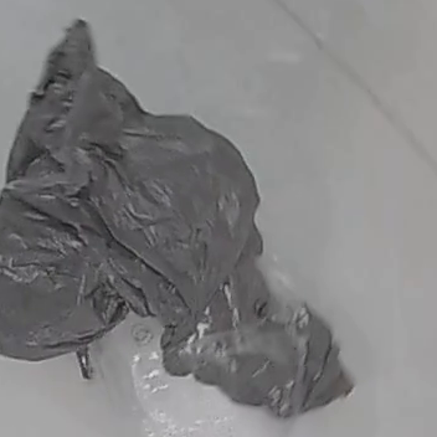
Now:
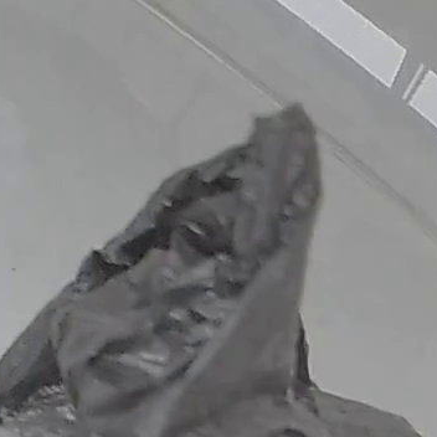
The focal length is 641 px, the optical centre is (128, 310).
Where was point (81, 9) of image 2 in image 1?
out of view
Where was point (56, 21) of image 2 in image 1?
out of view
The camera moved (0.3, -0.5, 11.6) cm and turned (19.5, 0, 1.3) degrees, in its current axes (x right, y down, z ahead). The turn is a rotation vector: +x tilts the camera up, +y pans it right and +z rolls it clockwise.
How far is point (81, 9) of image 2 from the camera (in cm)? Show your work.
Match in image 1: out of view, so can't triangulate
Depth ≈ 14.6 cm
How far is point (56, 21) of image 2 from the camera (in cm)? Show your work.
Match in image 1: out of view, so can't triangulate
Depth ≈ 14.7 cm
